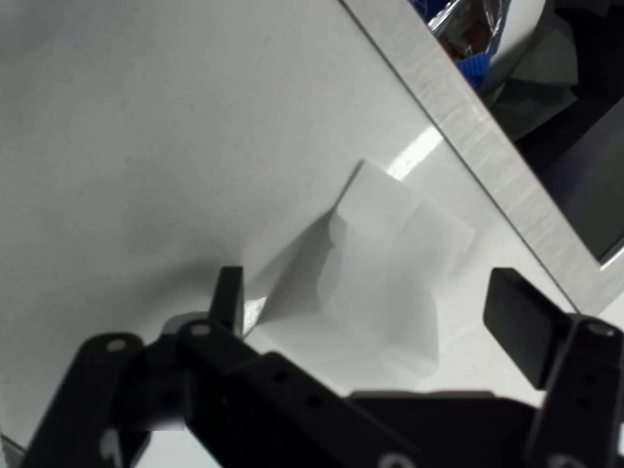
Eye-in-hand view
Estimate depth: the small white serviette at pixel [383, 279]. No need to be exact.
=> 18 cm.
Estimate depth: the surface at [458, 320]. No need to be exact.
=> 19 cm.
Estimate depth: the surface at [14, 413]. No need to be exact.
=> 16 cm.
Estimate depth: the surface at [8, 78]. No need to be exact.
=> 13 cm.
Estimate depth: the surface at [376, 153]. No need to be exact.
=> 17 cm.
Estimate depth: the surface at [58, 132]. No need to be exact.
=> 14 cm.
